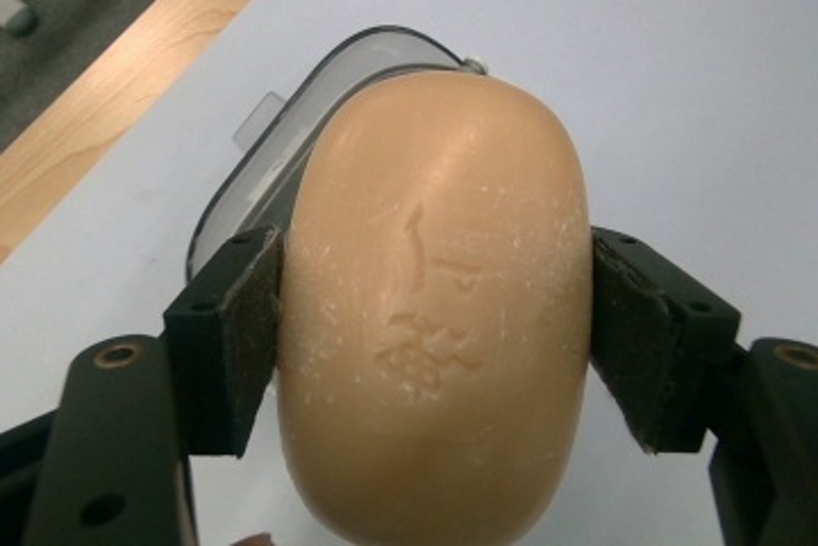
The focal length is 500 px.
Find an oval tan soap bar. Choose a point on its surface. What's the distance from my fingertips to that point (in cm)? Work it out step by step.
Where the fingertips would meet: at (419, 251), depth ~ 10.8 cm
Oval tan soap bar: at (435, 283), depth ~ 7.9 cm
Ahead = object depth - fingertip depth = 7.9 - 10.8 = -2.9 cm
Right of the fingertips ~ 0.1 cm
Down from the fingertips ~ 0.6 cm
Distance = sqrt(ahead**2 + right**2 + down**2) = sqrt((-2.9)**2 + 0.1**2 + 0.6**2) = 3.0 cm
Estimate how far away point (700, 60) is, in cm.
21.8
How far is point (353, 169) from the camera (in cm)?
9.0
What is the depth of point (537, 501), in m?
0.09
